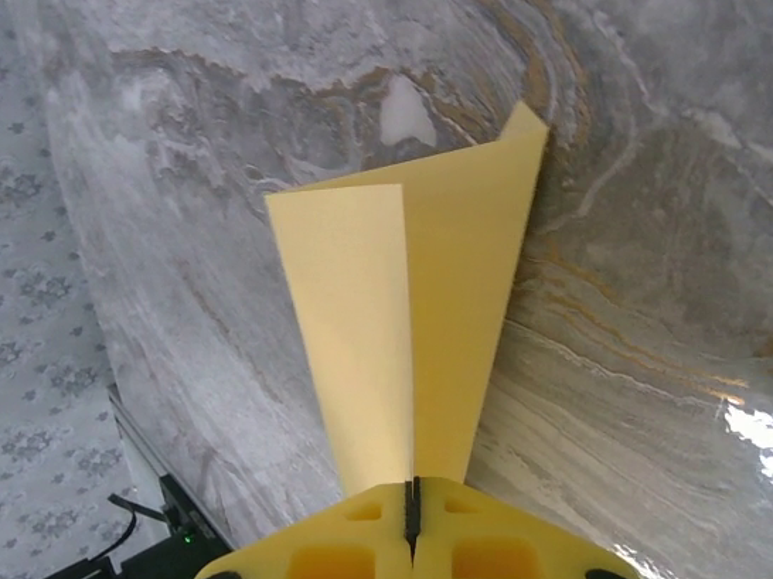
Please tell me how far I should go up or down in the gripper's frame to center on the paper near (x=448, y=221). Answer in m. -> 0.039 up
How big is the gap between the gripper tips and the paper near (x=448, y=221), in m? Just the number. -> 0.055
